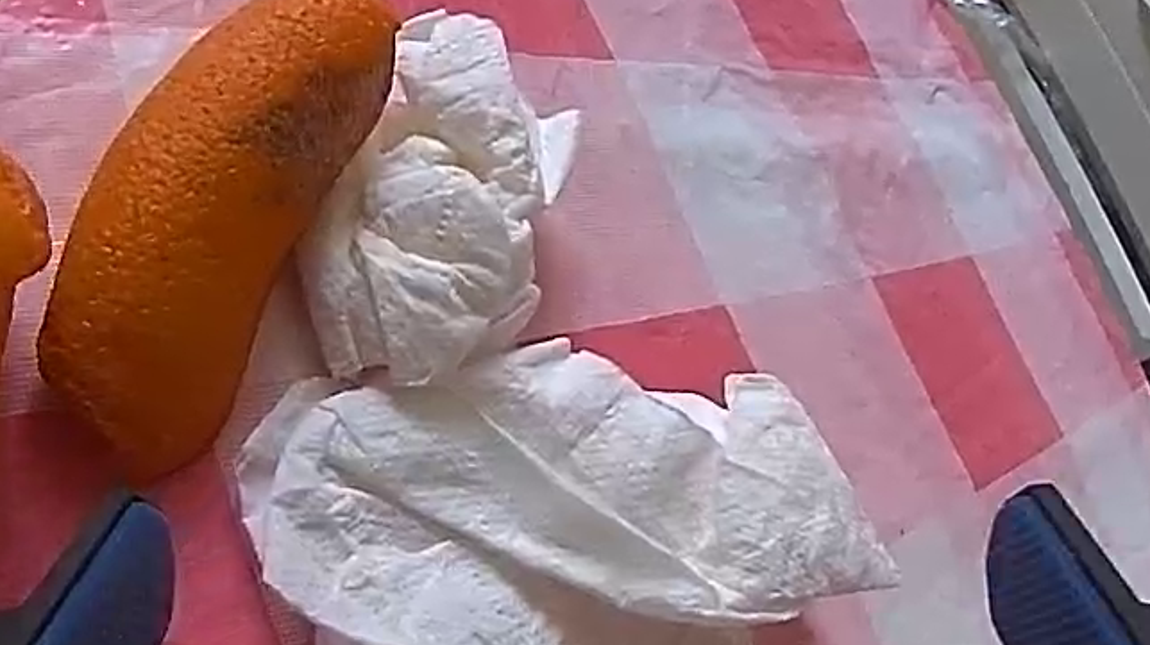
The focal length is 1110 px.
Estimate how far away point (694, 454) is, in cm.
15.5
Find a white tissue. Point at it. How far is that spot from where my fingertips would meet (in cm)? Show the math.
Where the fingertips would meet: at (570, 490), depth: about 13.1 cm
White tissue: at (419, 245), depth: about 15.1 cm
Forward = object depth - fingertip depth = 15.1 - 13.1 = 2.0 cm
Right of the fingertips: about -2.1 cm
Down from the fingertips: about -2.9 cm
Distance = sqrt(forward^2 + right^2 + down^2) = sqrt(2.0^2 + (-2.1)^2 + (-2.9)^2) = 4.1 cm
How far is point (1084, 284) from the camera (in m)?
0.325
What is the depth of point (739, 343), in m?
0.209
